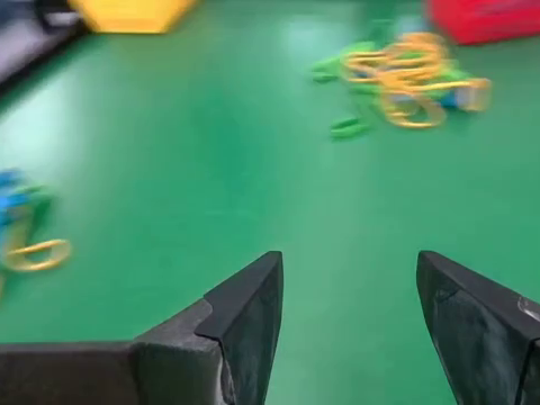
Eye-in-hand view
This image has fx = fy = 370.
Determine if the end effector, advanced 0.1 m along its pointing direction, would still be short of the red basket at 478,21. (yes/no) yes
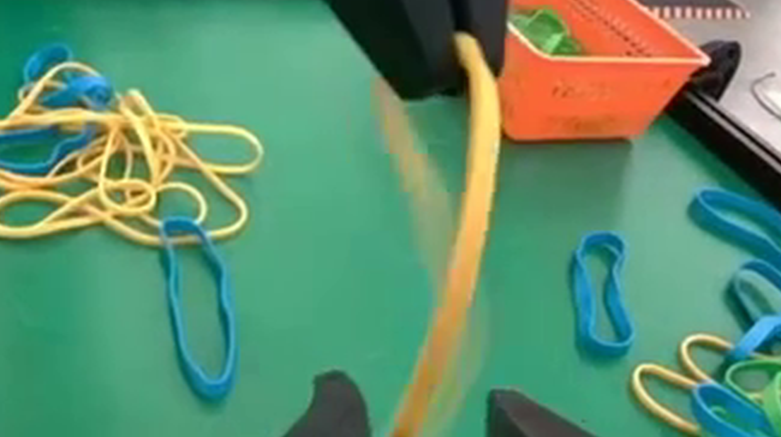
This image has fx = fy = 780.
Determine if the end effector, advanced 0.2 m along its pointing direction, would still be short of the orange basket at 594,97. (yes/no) yes
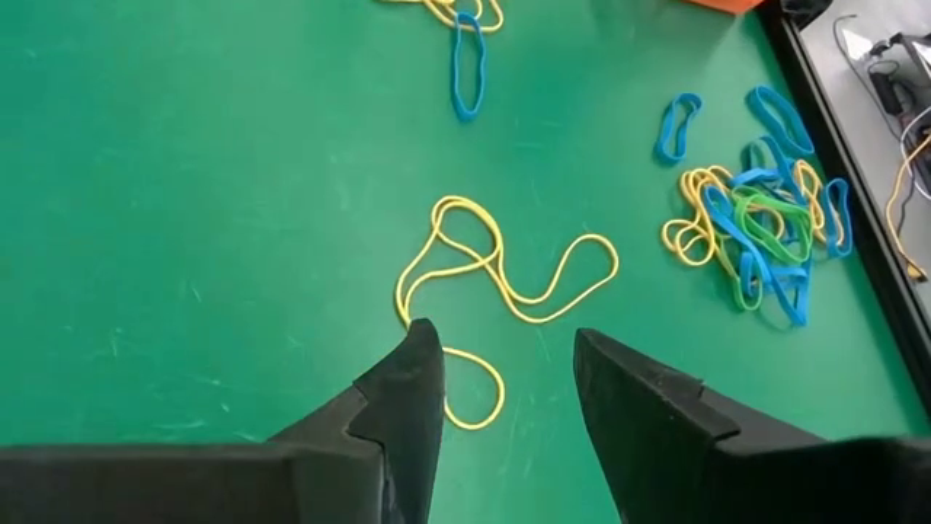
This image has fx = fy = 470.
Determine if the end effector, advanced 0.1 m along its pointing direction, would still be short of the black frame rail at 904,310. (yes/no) yes
